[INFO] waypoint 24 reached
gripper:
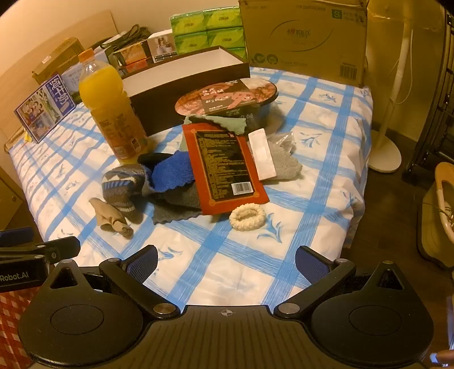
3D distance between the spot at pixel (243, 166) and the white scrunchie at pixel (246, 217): 85 millimeters
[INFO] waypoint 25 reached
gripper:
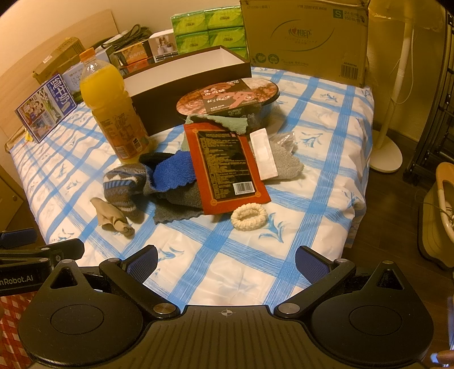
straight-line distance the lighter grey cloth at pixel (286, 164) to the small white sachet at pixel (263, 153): 43 millimeters
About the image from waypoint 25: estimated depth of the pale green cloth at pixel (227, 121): 356 millimeters
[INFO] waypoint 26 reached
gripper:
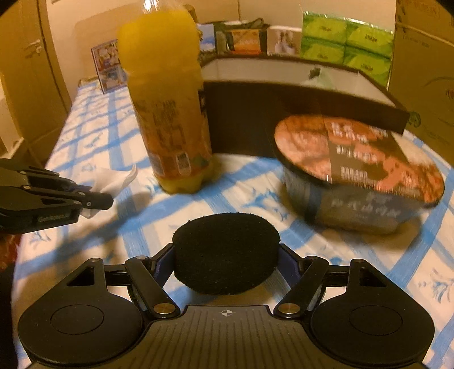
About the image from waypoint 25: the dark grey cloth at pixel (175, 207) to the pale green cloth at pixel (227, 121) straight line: 173 millimeters
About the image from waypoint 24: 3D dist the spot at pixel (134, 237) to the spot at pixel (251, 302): 215 millimeters
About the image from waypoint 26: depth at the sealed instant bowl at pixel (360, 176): 152 millimeters
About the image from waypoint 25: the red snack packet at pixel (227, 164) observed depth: 335 millimeters
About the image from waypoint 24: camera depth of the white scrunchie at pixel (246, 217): 321 millimeters
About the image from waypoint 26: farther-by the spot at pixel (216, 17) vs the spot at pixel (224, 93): 1057 millimeters
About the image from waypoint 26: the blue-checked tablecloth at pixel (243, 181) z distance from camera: 282 millimeters
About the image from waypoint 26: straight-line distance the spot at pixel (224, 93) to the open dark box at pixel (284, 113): 79 millimeters
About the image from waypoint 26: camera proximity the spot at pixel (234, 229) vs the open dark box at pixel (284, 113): the spot at pixel (234, 229)
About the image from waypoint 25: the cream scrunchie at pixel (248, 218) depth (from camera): 320 millimeters
